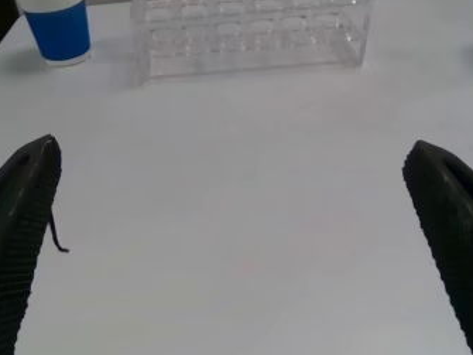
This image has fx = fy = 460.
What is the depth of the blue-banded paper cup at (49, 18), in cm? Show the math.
True size ≈ 6.3 cm
Opposite edges: (28, 22), (85, 14)
Size in pixels = √((85 - 28)² + (22 - 14)²) = 58 px
Distance from the camera = focal length · true size / size in pixels = 460 · 6.3 / 58 = 50.0 cm
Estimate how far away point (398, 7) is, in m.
0.578
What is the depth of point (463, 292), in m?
0.093
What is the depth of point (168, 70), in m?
0.490
